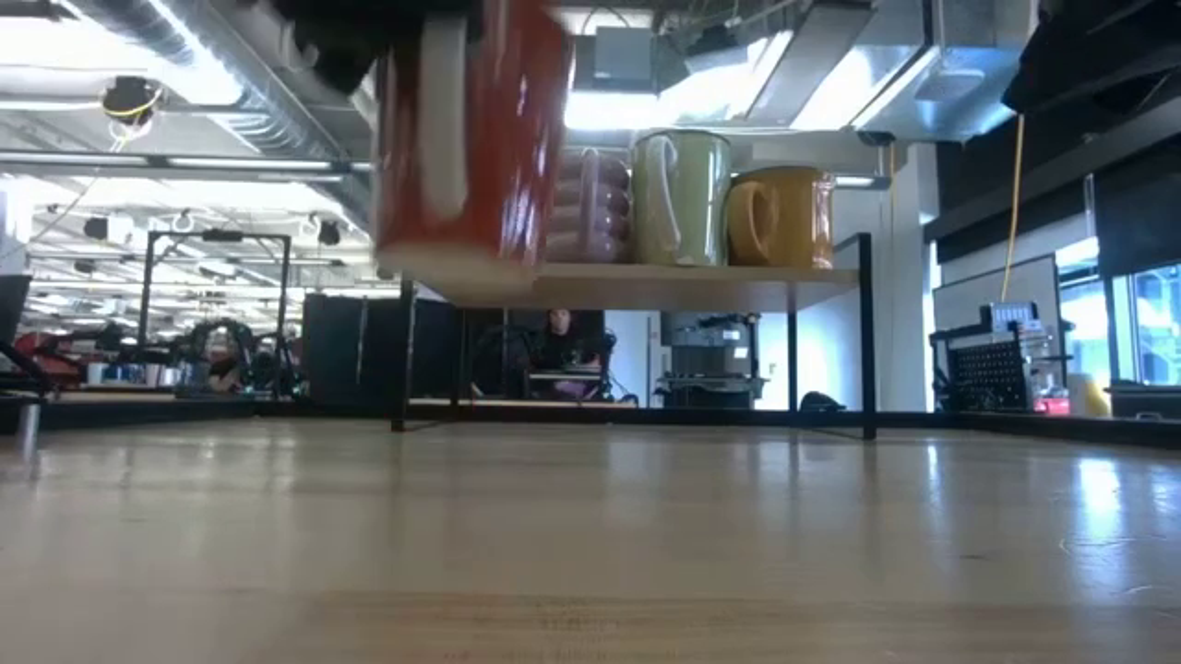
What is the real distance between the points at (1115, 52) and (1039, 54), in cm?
2.5
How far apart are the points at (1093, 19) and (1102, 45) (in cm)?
5.3
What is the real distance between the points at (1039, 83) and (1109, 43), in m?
0.032
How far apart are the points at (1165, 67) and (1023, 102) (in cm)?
7.3
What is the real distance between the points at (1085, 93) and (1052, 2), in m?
0.058
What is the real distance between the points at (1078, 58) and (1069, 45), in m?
0.007
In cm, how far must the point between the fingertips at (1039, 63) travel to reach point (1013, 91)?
1.7
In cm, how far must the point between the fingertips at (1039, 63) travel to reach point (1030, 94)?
1.7
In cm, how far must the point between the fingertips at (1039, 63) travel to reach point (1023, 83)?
1.7
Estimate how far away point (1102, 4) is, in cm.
19.0
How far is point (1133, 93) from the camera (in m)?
0.284
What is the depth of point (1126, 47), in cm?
22.7
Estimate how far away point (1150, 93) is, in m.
0.265
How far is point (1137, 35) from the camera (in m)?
0.228
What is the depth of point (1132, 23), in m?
0.230
